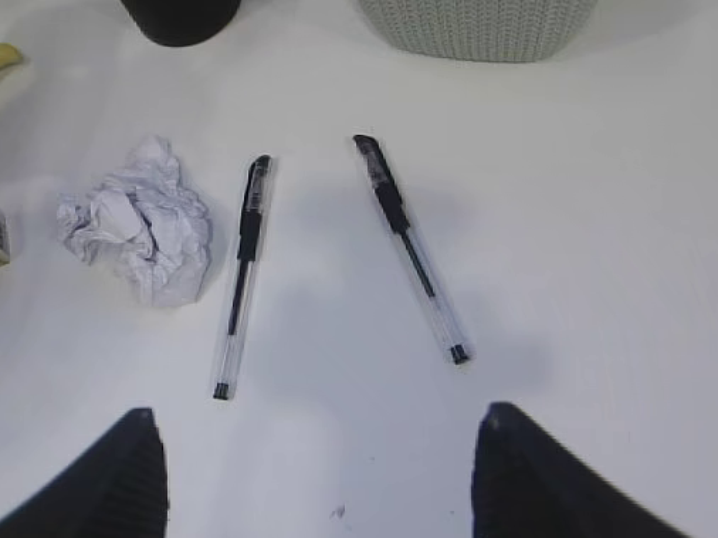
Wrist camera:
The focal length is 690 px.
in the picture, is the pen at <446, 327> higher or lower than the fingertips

Higher

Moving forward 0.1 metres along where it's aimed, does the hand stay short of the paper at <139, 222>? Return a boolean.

True

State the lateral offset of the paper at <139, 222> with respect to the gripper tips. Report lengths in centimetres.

9.3 centimetres left

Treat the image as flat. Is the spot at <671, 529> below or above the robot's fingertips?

Below

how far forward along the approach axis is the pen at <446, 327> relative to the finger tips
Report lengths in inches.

9.2 inches

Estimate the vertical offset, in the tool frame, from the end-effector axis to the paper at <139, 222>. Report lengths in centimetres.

6.0 centimetres down

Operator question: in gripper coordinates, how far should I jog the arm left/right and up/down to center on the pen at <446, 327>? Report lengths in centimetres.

7.6 centimetres right and 10.7 centimetres down

